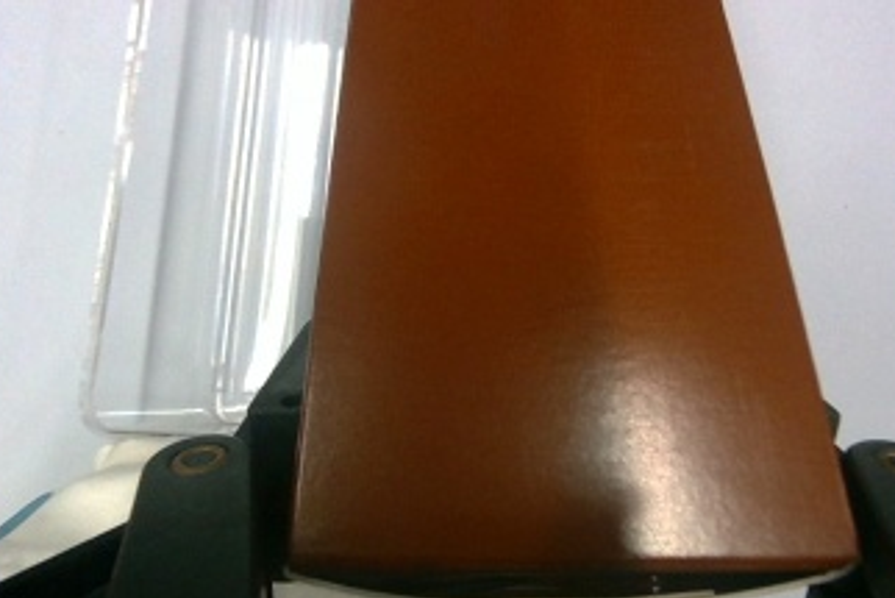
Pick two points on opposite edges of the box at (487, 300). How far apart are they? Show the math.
True size ≈ 6.1 cm
Opposite edges: (318, 300), (796, 300)
Size in the image = 796 - 318 = 478 px
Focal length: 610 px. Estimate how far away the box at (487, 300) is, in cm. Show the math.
Depth = focal length × true size / size in the image = 610 × 6.1 / 478 = 7.8 cm
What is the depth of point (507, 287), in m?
0.08
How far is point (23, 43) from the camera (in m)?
0.28
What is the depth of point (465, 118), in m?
0.09
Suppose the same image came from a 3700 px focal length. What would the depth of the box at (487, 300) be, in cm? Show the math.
Depth = focal length × true size / size in the image = 3700 × 6.1 / 478 = 47.2 cm
